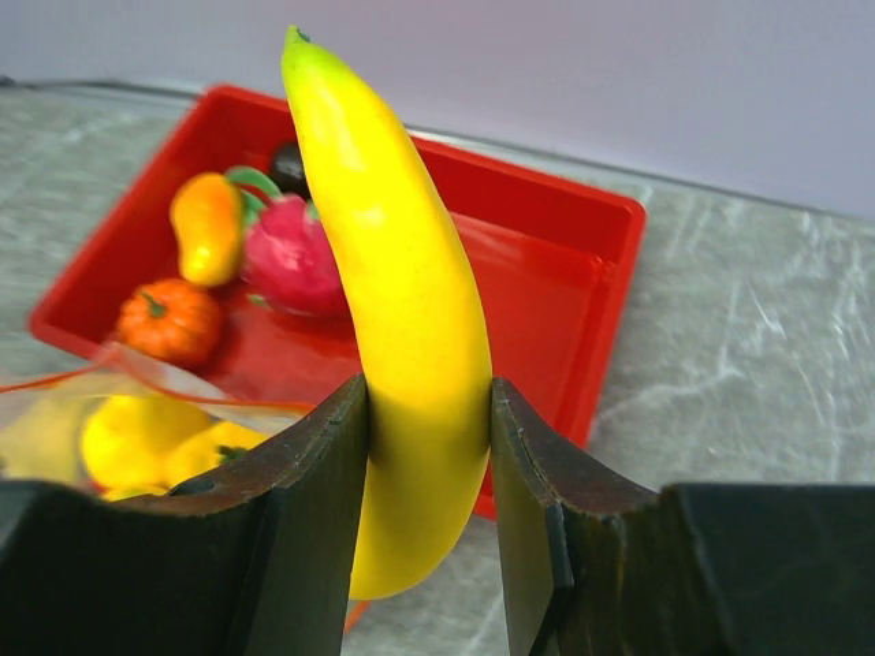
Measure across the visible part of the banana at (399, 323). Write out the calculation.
Physical size ≈ 12.9 cm
Endpoints: (369, 88), (432, 570)
Size in pixels = √((432 − 369)² + (570 − 88)²) = 486 px
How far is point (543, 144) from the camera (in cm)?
58.8
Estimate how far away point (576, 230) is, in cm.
50.6
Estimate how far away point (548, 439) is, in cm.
9.8
